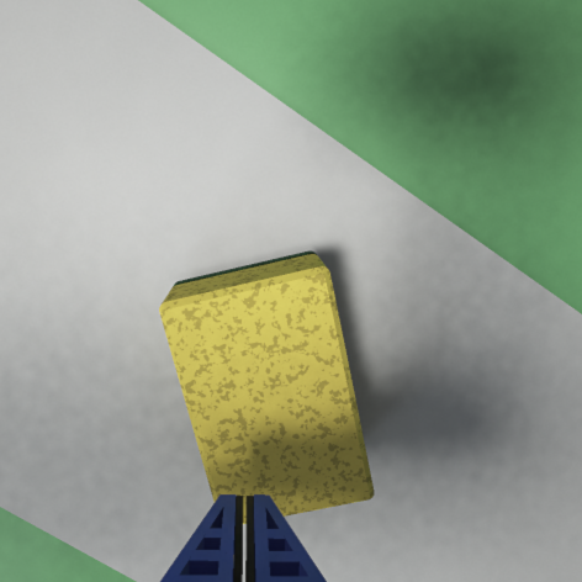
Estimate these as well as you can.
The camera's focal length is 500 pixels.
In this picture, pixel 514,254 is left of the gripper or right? Right.
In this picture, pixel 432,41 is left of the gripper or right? Right.
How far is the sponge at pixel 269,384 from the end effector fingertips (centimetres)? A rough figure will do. 4 cm.
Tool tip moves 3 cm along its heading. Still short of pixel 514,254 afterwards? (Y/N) Y.
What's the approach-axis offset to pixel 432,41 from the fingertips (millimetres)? 62 mm.
